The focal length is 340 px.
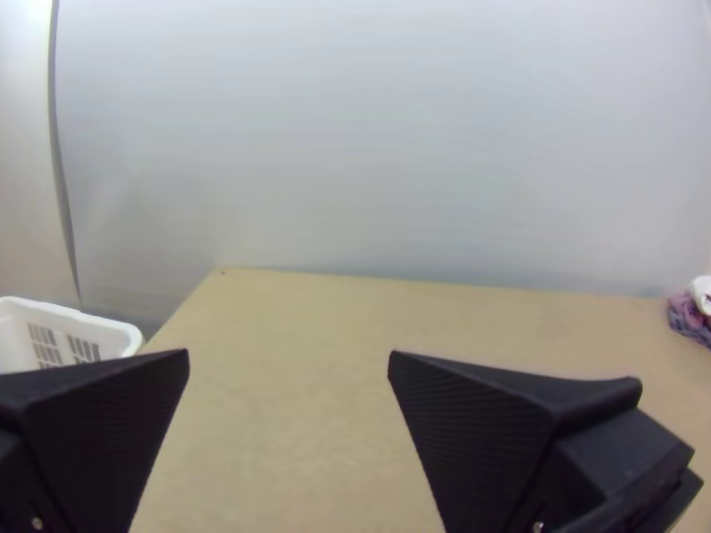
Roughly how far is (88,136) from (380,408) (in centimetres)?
70.5

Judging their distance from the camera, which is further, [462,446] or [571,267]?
[571,267]

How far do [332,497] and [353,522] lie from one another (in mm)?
28

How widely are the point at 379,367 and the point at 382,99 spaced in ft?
1.349

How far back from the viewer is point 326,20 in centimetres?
45.4

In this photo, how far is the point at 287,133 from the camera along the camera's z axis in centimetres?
52.5

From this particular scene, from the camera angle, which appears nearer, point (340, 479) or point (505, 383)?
point (505, 383)

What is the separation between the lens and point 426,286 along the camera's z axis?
0.586m

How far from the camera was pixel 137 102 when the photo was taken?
18.71 inches

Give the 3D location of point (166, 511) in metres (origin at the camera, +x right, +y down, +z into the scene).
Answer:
(-0.132, 0.189, 0.178)

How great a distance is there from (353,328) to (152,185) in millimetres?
447

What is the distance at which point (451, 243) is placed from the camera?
0.608 m

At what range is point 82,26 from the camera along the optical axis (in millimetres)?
388

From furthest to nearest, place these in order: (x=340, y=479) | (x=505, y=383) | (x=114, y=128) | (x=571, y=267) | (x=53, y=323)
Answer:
(x=571, y=267) > (x=114, y=128) > (x=53, y=323) > (x=340, y=479) > (x=505, y=383)

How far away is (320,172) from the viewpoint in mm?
557

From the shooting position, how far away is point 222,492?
0.209 metres

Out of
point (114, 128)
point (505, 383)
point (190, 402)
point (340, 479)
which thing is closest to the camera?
point (505, 383)

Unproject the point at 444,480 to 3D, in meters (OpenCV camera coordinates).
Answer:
(0.026, 0.054, 0.074)

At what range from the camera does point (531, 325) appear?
1.596 feet

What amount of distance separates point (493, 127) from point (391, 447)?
52.9cm

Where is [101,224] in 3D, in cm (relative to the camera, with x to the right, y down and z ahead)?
(-52.5, -9.3, 56.5)

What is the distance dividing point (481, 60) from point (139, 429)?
2.130ft

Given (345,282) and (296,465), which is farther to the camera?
(345,282)
